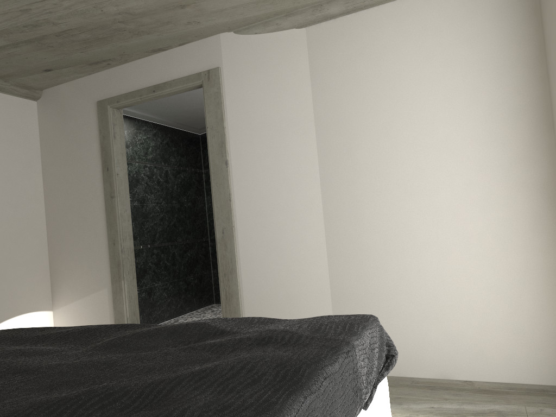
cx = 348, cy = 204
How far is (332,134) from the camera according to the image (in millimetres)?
3625

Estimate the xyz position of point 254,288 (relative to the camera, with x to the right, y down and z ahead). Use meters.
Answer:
(-0.76, 0.67, 3.81)

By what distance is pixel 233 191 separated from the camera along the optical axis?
152 inches

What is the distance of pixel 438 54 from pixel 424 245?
4.34 ft

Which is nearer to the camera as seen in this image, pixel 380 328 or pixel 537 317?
pixel 380 328

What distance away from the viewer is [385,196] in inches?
136

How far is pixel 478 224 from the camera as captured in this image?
3.17 metres

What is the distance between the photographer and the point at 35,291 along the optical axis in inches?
185

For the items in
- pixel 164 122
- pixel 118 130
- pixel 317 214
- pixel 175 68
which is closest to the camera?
pixel 317 214

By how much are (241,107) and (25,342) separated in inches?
92.4

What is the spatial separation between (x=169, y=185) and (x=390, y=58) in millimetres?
4631

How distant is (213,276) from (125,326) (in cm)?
579

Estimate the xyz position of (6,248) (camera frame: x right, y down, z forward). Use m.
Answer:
(-3.22, 0.41, 4.46)

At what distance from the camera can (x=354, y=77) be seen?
11.6 ft

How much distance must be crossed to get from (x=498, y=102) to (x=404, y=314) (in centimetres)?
160

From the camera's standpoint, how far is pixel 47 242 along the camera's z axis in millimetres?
4884

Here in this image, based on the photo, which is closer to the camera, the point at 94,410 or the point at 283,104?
the point at 94,410

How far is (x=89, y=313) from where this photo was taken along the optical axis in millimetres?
4625

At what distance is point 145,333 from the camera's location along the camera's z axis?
183cm

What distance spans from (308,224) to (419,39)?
1587 millimetres

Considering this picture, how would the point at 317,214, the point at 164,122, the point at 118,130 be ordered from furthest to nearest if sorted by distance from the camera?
the point at 164,122 → the point at 118,130 → the point at 317,214

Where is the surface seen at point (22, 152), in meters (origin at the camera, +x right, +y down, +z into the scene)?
(-3.25, -0.52, 4.72)

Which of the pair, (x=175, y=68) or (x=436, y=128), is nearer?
(x=436, y=128)
